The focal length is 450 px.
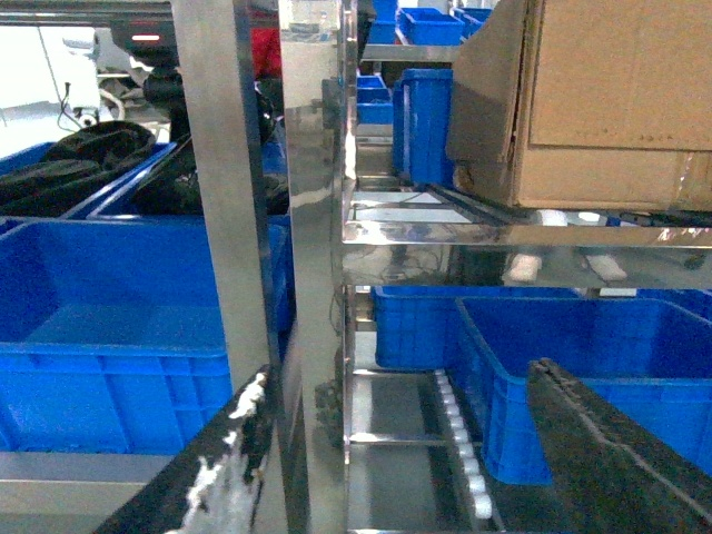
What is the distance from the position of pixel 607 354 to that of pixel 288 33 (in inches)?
34.40

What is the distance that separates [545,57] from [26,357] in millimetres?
560

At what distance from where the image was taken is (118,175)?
3.207 ft

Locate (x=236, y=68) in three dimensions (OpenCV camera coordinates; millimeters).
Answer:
(-82, -132, 279)

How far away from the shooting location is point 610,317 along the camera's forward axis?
0.871 meters

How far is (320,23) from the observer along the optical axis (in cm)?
26.7

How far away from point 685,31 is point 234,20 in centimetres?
34.4

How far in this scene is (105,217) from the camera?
2.514 feet

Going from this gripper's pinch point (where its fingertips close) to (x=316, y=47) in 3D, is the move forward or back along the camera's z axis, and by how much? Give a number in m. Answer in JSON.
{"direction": "forward", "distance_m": 0.172}

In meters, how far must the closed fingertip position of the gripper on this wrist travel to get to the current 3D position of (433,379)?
0.855

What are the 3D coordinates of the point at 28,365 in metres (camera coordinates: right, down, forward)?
(-0.346, 0.090, 0.453)

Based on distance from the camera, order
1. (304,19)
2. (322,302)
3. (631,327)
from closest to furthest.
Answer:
1. (304,19)
2. (322,302)
3. (631,327)

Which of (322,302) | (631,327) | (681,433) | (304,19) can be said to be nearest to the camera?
(304,19)

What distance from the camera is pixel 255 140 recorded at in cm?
31.7

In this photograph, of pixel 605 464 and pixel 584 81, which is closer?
pixel 605 464

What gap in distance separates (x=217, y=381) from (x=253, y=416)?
405 millimetres

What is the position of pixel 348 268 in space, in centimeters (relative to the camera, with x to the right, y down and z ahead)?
(-1.4, -0.6, 33.3)

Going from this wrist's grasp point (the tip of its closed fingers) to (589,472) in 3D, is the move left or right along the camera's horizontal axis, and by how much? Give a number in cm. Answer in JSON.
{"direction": "right", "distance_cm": 3.0}

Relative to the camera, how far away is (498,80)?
42.0 cm

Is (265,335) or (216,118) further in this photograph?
(265,335)

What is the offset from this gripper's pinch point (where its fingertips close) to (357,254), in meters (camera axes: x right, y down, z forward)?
(-0.016, -0.040, 0.228)

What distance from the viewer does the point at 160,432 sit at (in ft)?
1.610

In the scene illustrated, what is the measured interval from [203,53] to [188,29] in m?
0.015

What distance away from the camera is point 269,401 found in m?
0.095

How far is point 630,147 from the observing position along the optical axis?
379mm

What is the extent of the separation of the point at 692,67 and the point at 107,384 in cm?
61.1

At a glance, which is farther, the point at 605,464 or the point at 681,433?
the point at 681,433
